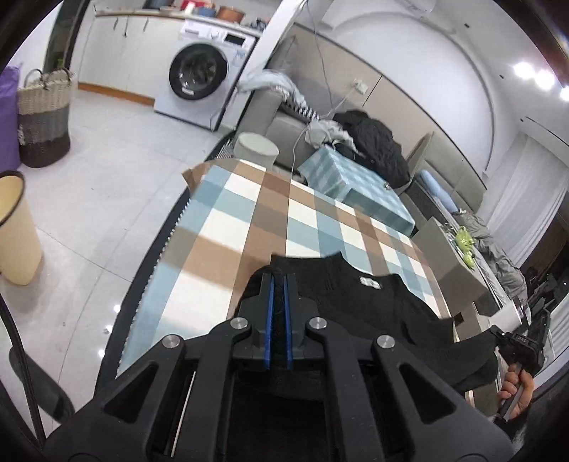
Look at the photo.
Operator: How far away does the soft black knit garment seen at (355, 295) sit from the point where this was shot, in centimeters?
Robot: approximately 32.7 cm
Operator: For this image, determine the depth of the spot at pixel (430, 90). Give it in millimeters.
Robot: approximately 1920 mm
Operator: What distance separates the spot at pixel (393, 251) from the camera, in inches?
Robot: approximately 21.0 in
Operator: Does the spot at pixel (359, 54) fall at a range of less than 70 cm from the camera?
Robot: no
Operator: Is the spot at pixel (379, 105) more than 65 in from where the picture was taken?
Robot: yes
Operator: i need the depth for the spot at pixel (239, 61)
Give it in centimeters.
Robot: approximately 134.6 cm
